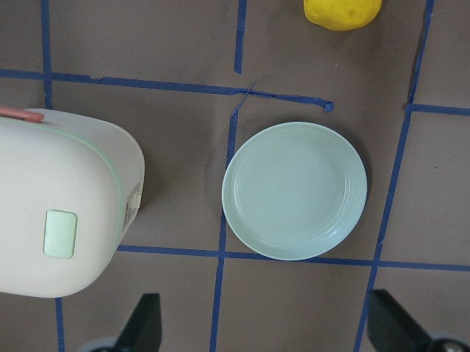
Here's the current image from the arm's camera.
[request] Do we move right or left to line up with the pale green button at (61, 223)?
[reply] Left.
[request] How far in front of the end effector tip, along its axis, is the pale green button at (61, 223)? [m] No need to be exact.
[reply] 0.14 m.
